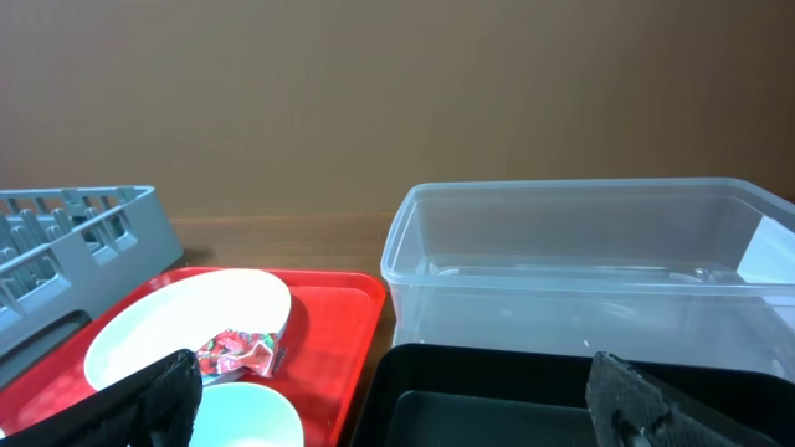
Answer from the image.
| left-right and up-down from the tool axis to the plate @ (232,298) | Left 17.9 cm, then down 18.9 cm |
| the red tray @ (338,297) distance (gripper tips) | 35.0 cm |
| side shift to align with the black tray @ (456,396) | Right 4.7 cm |
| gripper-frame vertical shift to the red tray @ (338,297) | Down 18.4 cm |
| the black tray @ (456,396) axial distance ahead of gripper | 15.3 cm |
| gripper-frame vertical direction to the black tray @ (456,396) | Down |
